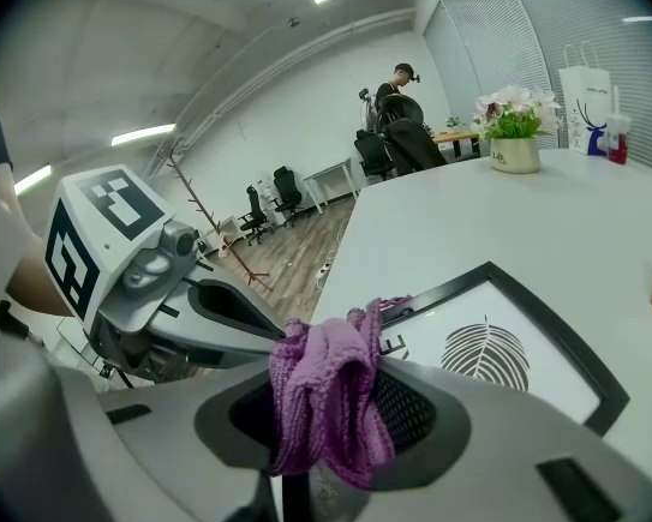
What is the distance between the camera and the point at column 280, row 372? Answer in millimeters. Approximately 68 mm.
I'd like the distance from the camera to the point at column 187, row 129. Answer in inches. The depth is 132 in.
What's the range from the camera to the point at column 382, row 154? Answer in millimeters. About 2834 mm.
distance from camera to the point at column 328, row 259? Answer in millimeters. About 1970 mm.
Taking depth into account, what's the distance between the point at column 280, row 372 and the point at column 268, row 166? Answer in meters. It comes to 4.43 m.
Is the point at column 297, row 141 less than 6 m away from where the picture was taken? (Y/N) Y.
